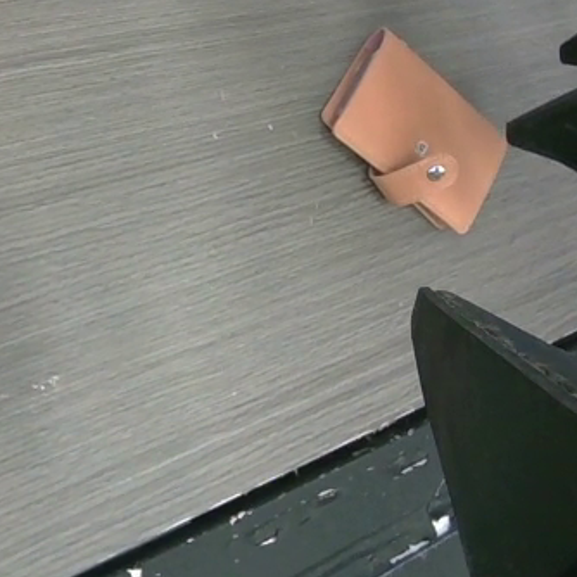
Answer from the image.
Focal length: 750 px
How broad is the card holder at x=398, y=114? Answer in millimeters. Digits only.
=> 114
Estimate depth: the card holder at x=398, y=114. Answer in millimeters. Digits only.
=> 426
